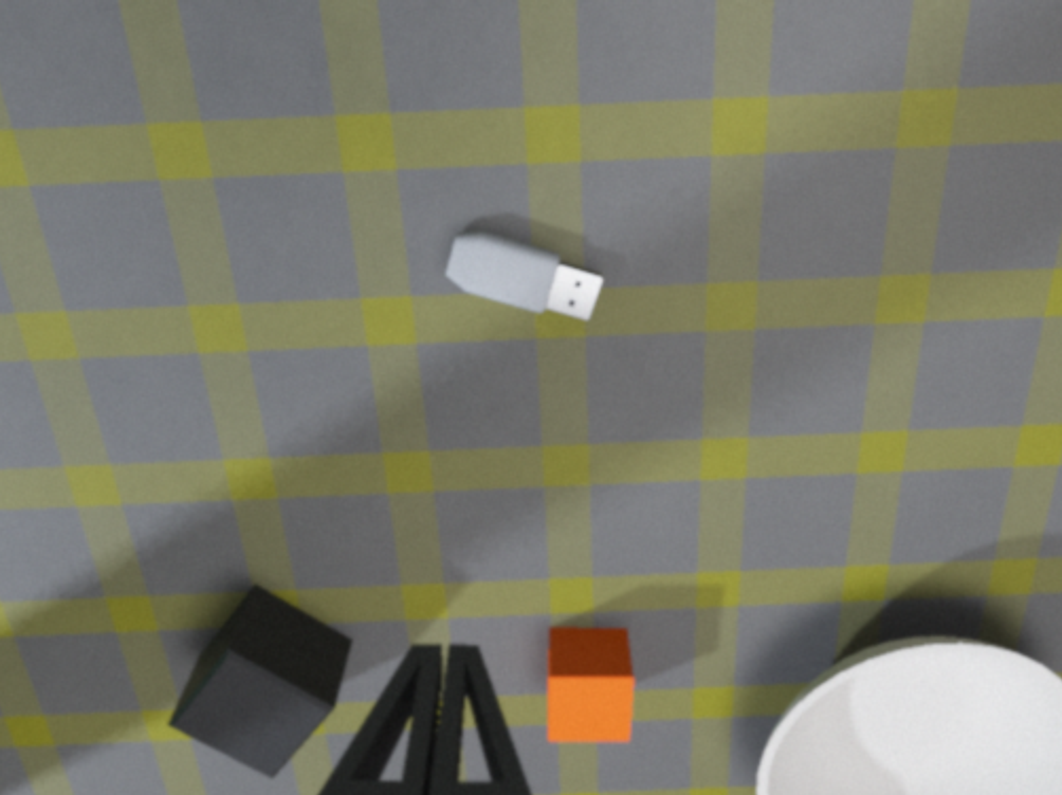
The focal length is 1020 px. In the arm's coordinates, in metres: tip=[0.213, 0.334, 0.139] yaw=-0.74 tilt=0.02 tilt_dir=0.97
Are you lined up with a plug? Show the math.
Plug: at (521, 275)
Where the gripper would land: (489, 311)
Gap right in the picture ~ 0.008 m
Gap up in the picture ~ 0.012 m
Picture right, in the arm's axes = (cos(yaw), sin(yaw)) = (cos(-0.74), sin(-0.74)) = (0.738, -0.674)
Picture up, in the arm's axes = (-sin(yaw), cos(yaw)) = (0.674, 0.738)
Move = gap right * picture right + gap up * picture up = 0.008 * (0.738, -0.674) + 0.012 * (0.674, 0.738) = (0.014, 0.003) m
Target = tip + move = (0.213, 0.334) + (0.014, 0.003) = (0.227, 0.337) m
Distance to move = sqrt(0.014**2 + 0.003**2) = 0.014 m
Lined up (within 0.02 m)? 0.014 < 0.02, so yes
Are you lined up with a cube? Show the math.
Cube: at (589, 686)
Where the gripper would land: (489, 311)
Gap right in the picture ~ 0.031 m
Gap up in the picture ~ -0.107 m
Picture right, in the arm's axes = (cos(yaw), sin(yaw)) = (cos(-0.74), sin(-0.74)) = (0.738, -0.674)
Picture up, in the arm's axes = (-sin(yaw), cos(yaw)) = (0.674, 0.738)
Move = gap right * picture right + gap up * picture up = 0.031 * (0.738, -0.674) + (-0.107) * (0.674, 0.738) = (-0.049, -0.100) m
Target = tip + move = (0.213, 0.334) + (-0.049, -0.100) = (0.164, 0.234) m
Distance to move = sqrt((-0.049)**2 + (-0.100)**2) = 0.111 m
Lined up (within 0.02 m)? 0.111 >= 0.02, so no
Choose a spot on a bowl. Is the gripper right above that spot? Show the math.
Bowl: at (921, 762)
Where the gripper would land: (489, 311)
Gap right in the picture ~ 0.149 m
Gap up in the picture ~ -0.155 m
Picture right, in the arm's axes = (cos(yaw), sin(yaw)) = (cos(-0.74), sin(-0.74)) = (0.738, -0.674)
Picture up, in the arm's axes = (-sin(yaw), cos(yaw)) = (0.674, 0.738)
Move = gap right * picture right + gap up * picture up = 0.149 * (0.738, -0.674) + (-0.155) * (0.674, 0.738) = (0.005, -0.215) m
Target = tip + move = (0.213, 0.334) + (0.005, -0.215) = (0.218, 0.119) m
Distance to move = sqrt(0.005**2 + (-0.215)**2) = 0.215 m
Lined up (within 0.02 m)? 0.215 >= 0.02, so no
